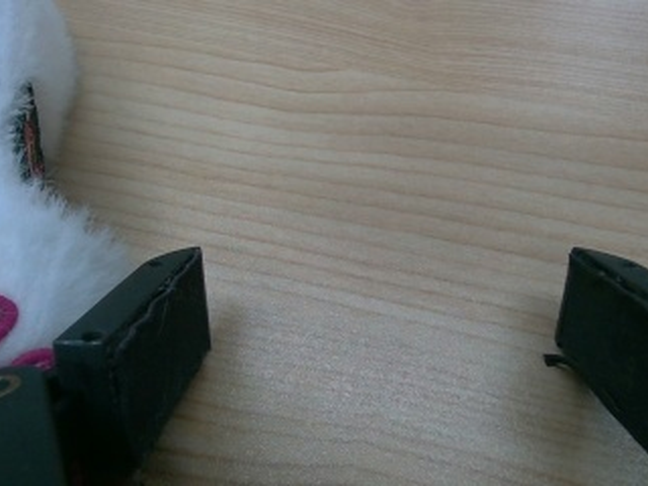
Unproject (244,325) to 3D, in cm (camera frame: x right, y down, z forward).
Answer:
(-2.0, 2.1, 11.3)

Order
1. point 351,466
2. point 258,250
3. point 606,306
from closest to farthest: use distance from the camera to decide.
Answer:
point 606,306
point 351,466
point 258,250

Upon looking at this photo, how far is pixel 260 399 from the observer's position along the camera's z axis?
0.343ft

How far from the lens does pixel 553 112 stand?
0.140 metres

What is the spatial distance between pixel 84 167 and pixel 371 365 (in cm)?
10.3

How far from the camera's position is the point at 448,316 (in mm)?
112

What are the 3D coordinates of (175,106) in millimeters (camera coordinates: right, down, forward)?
(-47, -44, 142)

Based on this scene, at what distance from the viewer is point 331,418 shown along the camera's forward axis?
10.2cm

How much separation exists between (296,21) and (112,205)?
92mm

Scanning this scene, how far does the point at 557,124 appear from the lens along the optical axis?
0.138 meters

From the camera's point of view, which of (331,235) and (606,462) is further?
(331,235)

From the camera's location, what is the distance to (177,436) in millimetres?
102

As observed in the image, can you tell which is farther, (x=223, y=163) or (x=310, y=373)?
(x=223, y=163)

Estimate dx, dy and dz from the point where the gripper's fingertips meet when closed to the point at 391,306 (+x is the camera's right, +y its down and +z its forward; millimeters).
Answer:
(4, 10, 2)

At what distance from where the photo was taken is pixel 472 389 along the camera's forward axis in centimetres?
10.3

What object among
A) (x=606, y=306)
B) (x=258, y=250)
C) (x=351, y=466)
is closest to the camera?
(x=606, y=306)

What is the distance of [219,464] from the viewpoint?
0.098 meters

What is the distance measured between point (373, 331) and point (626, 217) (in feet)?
0.265

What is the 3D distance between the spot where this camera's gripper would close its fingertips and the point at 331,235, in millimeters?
19

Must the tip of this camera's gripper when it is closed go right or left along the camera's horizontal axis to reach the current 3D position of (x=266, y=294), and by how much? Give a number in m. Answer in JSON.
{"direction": "left", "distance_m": 0.029}

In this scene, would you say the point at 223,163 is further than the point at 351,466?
Yes

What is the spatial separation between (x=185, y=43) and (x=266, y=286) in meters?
0.096

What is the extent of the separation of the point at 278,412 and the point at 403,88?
4.26 inches

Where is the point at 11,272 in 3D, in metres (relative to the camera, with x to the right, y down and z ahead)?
(-0.067, 0.006, 0.096)

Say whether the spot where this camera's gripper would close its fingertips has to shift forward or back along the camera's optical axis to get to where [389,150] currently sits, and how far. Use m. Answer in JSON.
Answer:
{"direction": "forward", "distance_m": 0.024}

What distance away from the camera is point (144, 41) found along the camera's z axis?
15.7 cm
